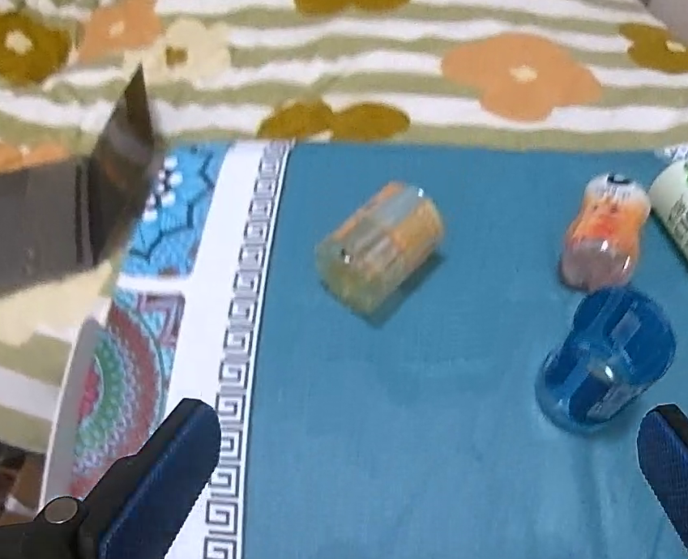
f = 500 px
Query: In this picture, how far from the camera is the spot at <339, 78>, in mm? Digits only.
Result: 793
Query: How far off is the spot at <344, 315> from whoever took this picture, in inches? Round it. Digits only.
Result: 14
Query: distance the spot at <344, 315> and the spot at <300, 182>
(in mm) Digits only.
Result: 141
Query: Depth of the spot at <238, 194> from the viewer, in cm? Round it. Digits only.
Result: 43
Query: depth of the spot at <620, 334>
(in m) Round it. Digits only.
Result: 0.27
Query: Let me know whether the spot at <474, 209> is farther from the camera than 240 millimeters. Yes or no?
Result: yes
